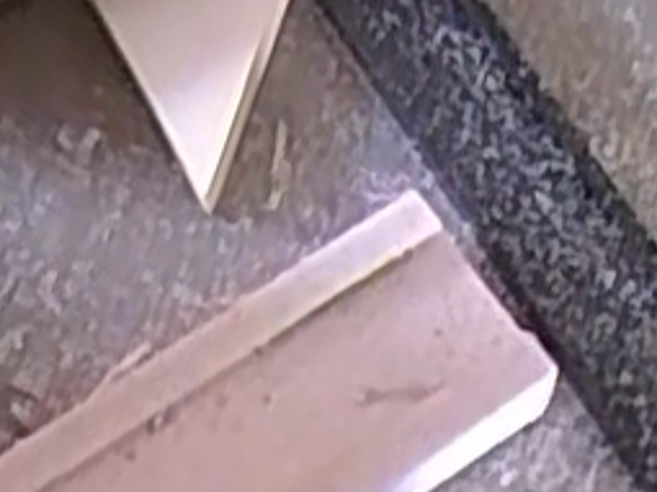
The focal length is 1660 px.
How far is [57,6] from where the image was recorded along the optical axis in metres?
0.581

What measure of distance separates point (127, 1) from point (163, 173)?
0.061 m

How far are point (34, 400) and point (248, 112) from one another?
0.399 feet

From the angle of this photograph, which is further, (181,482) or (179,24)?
(179,24)

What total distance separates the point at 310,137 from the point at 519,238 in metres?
0.083

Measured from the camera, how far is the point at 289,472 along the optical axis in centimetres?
49.2

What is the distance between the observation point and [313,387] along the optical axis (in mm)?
502

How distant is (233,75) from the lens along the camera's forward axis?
57.0 cm

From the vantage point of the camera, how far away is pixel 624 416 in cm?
51.7

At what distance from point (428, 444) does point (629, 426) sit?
71 mm

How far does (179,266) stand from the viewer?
0.556 metres

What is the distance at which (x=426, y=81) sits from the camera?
56.2cm

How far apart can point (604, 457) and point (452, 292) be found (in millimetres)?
74

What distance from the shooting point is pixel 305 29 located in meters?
0.583

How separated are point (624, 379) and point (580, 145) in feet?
0.262

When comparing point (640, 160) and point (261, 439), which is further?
point (640, 160)

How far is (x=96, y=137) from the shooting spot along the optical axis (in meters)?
0.569

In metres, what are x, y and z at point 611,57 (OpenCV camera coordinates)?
(0.098, -0.065, 0.573)

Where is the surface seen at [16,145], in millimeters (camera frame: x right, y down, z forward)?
(-107, -34, 572)

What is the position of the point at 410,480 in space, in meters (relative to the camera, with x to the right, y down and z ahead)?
(0.024, 0.069, 0.490)
